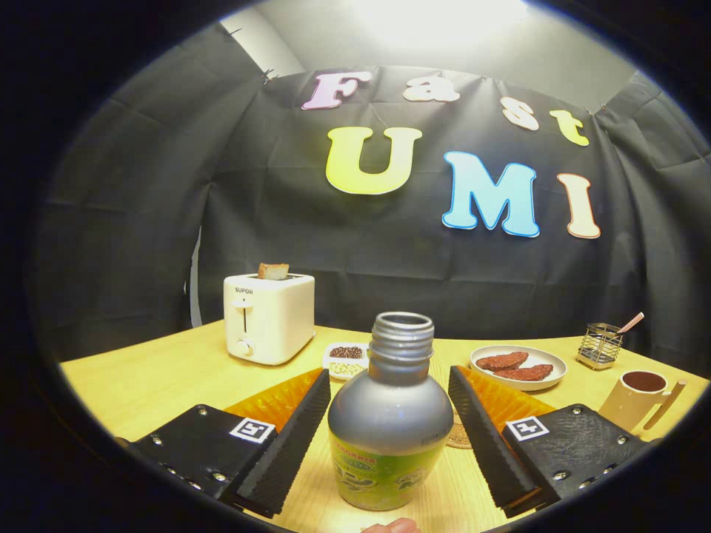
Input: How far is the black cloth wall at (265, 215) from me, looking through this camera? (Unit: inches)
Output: 28.4 inches
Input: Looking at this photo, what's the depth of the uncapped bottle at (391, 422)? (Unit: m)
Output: 0.087 meters
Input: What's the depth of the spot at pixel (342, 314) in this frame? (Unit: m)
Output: 0.677 meters
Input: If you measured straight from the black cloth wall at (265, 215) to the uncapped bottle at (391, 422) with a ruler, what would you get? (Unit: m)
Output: 0.751 meters
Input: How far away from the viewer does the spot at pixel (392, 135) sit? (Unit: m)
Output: 0.672 meters
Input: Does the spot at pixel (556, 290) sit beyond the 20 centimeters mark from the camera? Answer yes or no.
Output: yes
